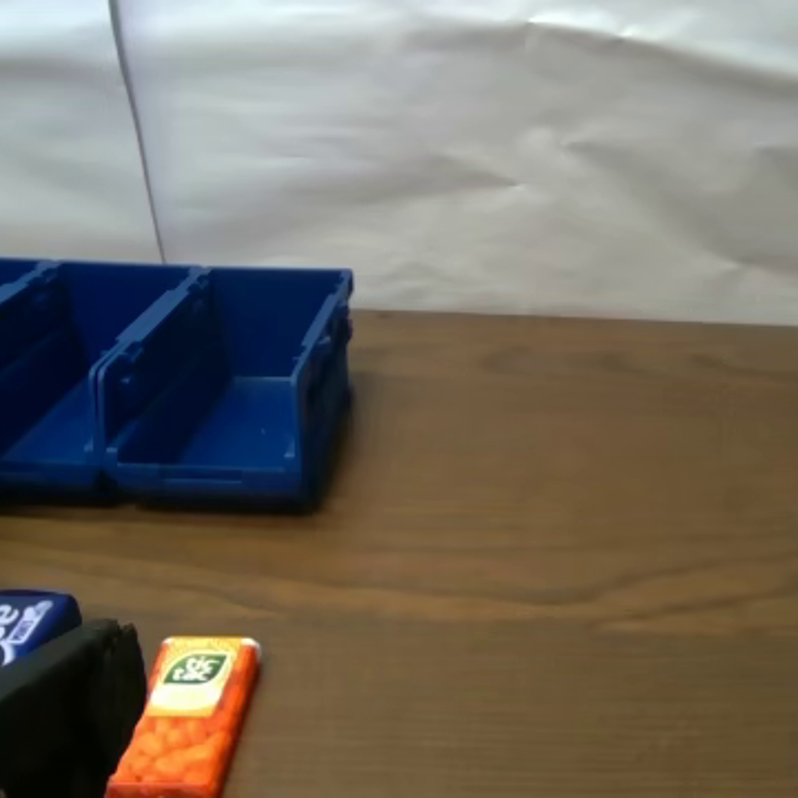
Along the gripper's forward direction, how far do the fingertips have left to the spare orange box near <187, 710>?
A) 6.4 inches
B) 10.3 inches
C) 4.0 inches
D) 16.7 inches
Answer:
C
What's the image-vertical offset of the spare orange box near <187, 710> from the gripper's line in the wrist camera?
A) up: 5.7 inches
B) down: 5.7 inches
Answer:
B
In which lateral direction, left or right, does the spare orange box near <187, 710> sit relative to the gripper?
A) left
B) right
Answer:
A
